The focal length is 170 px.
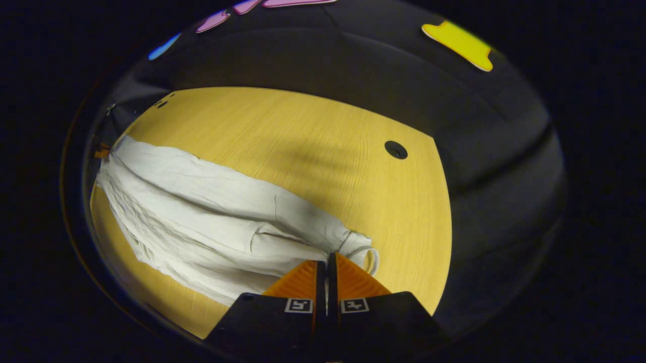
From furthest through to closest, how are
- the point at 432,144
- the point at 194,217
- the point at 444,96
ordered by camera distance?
the point at 432,144 → the point at 444,96 → the point at 194,217

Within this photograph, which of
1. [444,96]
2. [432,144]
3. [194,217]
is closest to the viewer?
[194,217]

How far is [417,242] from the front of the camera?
0.196 metres

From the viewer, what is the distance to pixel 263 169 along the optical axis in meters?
0.217

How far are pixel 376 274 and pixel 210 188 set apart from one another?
0.251 meters

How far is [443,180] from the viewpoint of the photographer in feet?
0.944

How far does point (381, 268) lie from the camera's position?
0.548 feet

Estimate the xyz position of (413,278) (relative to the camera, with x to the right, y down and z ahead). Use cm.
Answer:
(12.3, 14.5, 16.3)

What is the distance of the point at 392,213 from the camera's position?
0.217 metres

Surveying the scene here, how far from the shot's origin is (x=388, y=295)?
0.207 ft

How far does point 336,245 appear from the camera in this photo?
16.7 cm

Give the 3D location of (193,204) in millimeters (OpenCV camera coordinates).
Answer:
(-184, 30, 171)

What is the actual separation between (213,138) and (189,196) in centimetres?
13.2

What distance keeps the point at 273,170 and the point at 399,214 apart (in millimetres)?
199

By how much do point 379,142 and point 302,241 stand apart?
26.1cm

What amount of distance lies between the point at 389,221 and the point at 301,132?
0.224 metres

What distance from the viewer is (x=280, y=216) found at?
0.586 ft

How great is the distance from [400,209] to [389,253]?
0.078 meters

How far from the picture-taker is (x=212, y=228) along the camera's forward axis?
0.152 metres

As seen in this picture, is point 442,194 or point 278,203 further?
point 442,194

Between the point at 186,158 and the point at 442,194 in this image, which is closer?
the point at 186,158

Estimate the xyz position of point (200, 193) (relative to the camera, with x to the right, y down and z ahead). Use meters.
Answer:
(-0.173, 0.013, 0.177)

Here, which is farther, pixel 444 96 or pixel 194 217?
pixel 444 96
